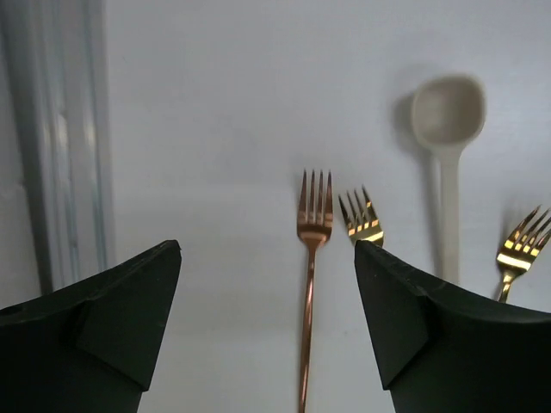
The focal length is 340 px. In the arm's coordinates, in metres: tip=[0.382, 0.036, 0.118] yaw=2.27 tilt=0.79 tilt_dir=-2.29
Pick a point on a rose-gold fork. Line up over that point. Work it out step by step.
Rose-gold fork: pixel (314, 227)
Spot straight below the gripper: (293, 216)
Gap right in the image ≈ 0.016 m
Gap up in the image ≈ -0.009 m
Image right, in the arm's axes = (cos(yaw), sin(yaw)) = (cos(2.27), sin(2.27)) = (-0.644, 0.765)
Image up, in the arm's axes = (-sin(yaw), cos(yaw)) = (-0.765, -0.644)
Move = gap right × image right + gap up × image up = 0.016 × (-0.644, 0.765) + (-0.009) × (-0.765, -0.644) = (-0.003, 0.018) m
New position = tip + move = (0.382, 0.036) + (-0.003, 0.018) = (0.379, 0.054) m
Length of the move = √((-0.003)² + 0.018²) = 0.018 m
Lined up already (within 0.02 m)? 0.018 < 0.02, so yes
